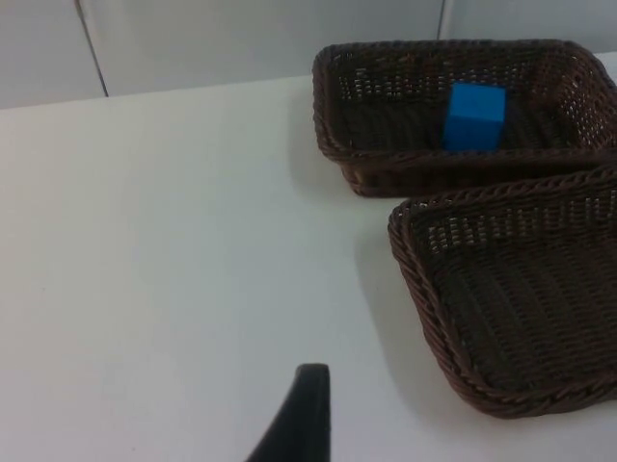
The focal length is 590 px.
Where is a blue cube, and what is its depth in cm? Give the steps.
Position in the image: (475, 115)
Opposite edges: (447, 115), (504, 121)
Apparent size = sqrt((504 - 447)**2 + (121 - 115)**2) = 57 px
Real size ~ 5.1 cm
Depth = focal length * real size / apparent size = 590 * 5.1 / 57 = 52.8 cm
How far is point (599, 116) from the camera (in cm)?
58.0
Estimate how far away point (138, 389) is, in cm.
44.2
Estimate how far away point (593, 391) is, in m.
0.37
